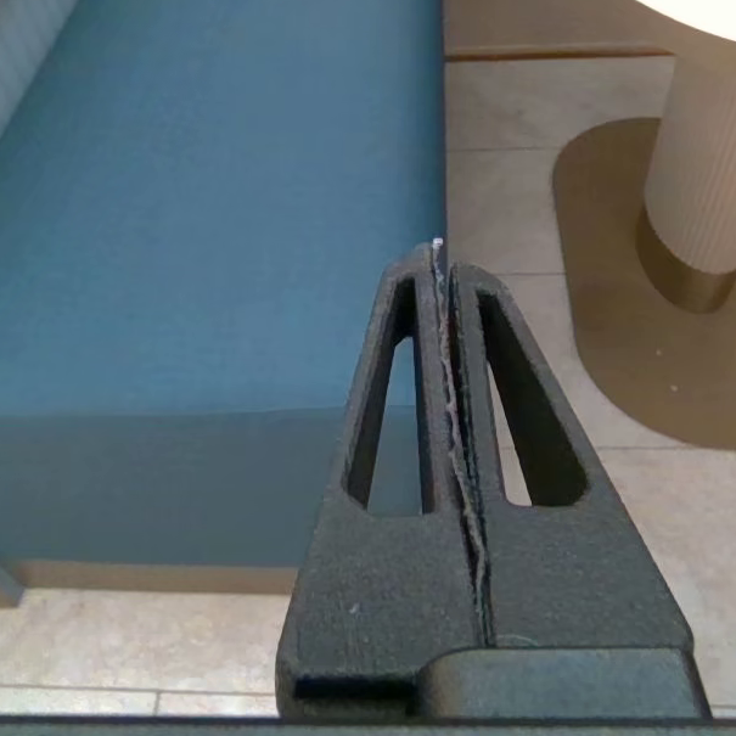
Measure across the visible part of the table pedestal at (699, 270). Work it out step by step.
Real span ~ 48.6 cm
Edge pixels: (673, 80), (724, 448)
Apparent span = sqrt((724 - 673)**2 + (448 - 80)**2) = 372 px
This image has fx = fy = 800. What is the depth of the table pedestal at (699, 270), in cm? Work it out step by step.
Depth = focal length * real span / apparent span = 800 * 48.6 / 372 = 104.5 cm
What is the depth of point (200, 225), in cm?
75.0
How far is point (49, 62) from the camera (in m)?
0.970
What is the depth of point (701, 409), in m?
1.061
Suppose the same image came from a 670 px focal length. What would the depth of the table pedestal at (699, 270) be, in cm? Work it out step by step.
Depth = focal length * real span / apparent span = 670 * 48.6 / 372 = 87.5 cm
